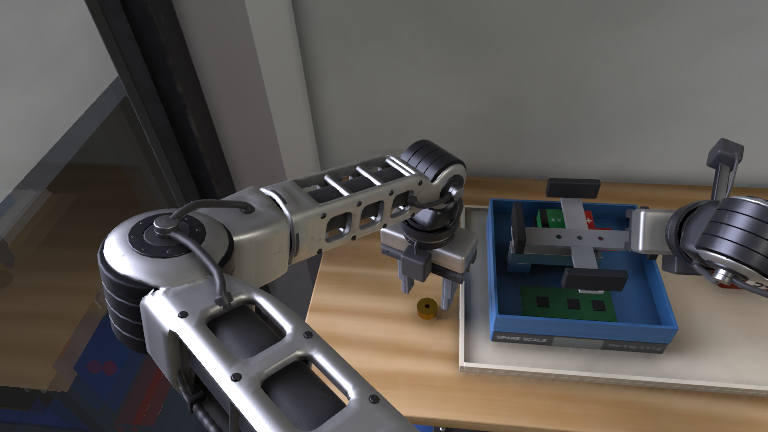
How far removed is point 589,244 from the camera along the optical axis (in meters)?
0.670

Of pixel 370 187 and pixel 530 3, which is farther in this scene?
pixel 530 3

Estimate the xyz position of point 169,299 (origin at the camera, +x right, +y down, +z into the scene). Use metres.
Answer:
(-0.129, 0.050, 0.308)

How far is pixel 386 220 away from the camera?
1.621 ft

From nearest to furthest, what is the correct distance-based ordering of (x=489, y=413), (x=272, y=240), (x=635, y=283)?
(x=272, y=240) < (x=489, y=413) < (x=635, y=283)

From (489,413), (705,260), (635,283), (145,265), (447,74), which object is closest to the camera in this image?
(145,265)

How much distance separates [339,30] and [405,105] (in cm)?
16.2

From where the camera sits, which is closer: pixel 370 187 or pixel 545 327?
pixel 370 187

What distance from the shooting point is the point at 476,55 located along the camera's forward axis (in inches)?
30.58

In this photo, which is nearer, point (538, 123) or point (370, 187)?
point (370, 187)

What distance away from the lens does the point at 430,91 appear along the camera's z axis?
83.0 centimetres

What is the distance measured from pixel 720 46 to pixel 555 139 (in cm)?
25.9

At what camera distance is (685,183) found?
2.958 feet

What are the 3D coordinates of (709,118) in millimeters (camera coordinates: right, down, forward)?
(513, -154, 807)

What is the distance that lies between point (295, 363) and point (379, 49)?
599mm

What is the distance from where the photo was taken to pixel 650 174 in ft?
2.942

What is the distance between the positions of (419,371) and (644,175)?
0.544 meters

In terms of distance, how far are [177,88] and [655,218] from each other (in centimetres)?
56.1

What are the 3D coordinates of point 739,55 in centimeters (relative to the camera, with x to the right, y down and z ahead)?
(50.7, -22.9, 73.2)

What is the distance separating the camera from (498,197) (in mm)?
899

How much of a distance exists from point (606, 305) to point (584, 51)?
36.8 cm

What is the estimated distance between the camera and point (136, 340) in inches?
13.51

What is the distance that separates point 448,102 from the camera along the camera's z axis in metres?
0.840
